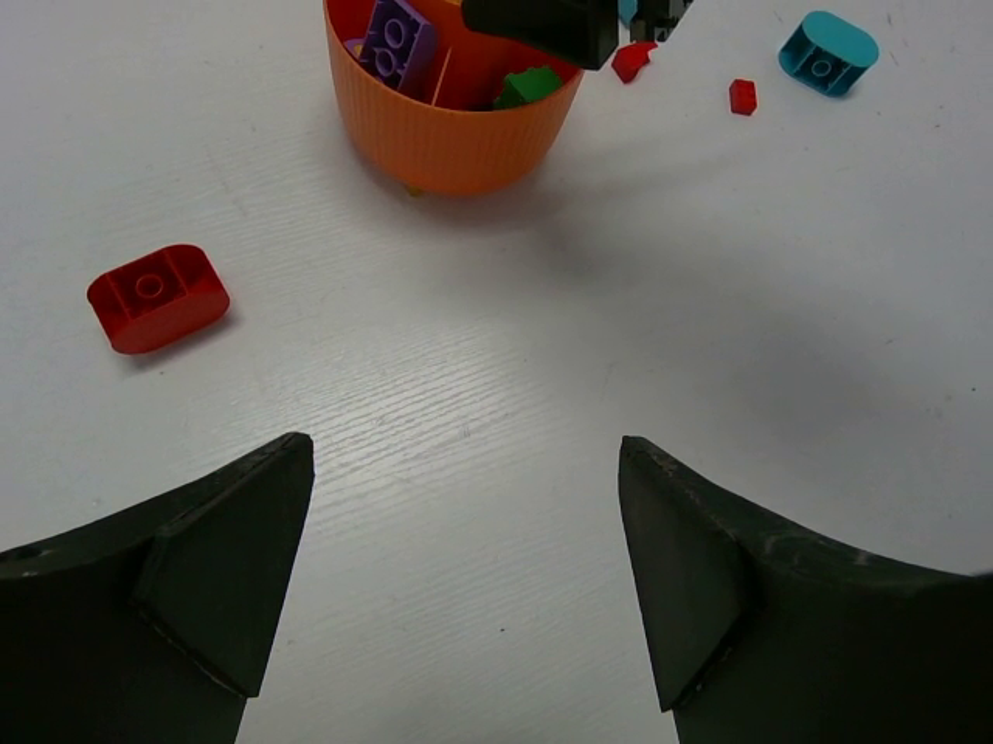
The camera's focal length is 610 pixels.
**Question:** Someone wants to drag the orange bowl near (x=439, y=148) to the glossy red plastic lego brick near (x=163, y=295). Do they drag it right or left in the picture?
a) left
b) right
**Answer:** a) left

**Question:** Alignment check: must the purple brick near (x=401, y=39) move left or right in the picture to be in line with the fixed gripper?
a) right
b) left
**Answer:** a) right

**Question:** Does the gripper undershoot the purple brick near (x=401, y=39) with its fingertips when it advances 0.6 m in its pointing direction?
a) No
b) Yes
**Answer:** a) No

**Question:** On the screen, to get to the purple brick near (x=401, y=39), which vertical direction does the glossy red plastic lego brick near (x=163, y=295) need to take?
a) down
b) up
**Answer:** b) up

